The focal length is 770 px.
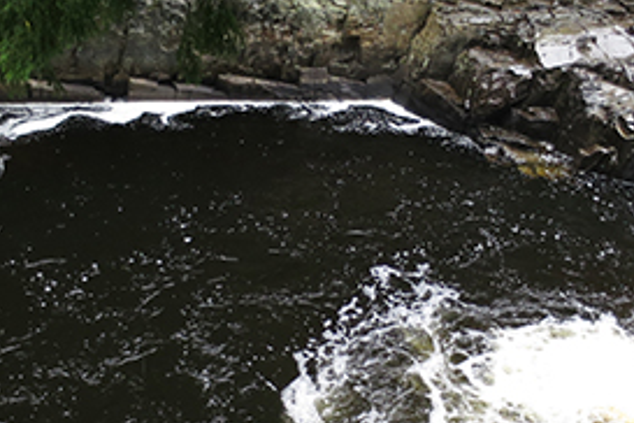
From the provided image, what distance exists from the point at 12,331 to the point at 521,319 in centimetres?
529

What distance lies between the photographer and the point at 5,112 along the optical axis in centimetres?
1276

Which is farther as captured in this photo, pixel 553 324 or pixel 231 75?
pixel 231 75

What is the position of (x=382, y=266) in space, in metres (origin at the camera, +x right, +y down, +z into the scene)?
(0.77, 0.66, 9.20)

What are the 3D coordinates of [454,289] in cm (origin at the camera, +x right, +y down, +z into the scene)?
(157, 90, 884)

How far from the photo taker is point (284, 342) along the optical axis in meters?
7.68

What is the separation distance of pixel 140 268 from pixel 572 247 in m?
5.42

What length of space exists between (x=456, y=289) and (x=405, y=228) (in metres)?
1.54

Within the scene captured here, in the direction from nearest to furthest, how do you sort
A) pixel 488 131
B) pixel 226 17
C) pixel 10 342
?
pixel 226 17
pixel 10 342
pixel 488 131

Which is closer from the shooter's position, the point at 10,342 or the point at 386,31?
the point at 10,342

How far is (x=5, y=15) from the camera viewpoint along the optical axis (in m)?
4.22

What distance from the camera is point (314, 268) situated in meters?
9.04

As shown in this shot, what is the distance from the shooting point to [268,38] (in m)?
14.0

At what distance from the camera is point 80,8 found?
4.32 m

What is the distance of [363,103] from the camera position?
14.5m

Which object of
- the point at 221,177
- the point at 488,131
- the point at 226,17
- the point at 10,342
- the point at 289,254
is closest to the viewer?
the point at 226,17

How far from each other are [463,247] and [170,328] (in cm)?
396

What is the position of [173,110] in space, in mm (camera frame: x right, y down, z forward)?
(-2453, -1684, 13366)

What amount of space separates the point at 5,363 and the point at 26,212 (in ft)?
10.3

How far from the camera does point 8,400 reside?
21.7ft

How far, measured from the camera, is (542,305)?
8666 mm

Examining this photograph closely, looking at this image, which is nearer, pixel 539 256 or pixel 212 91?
pixel 539 256

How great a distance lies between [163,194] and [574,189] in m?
5.97
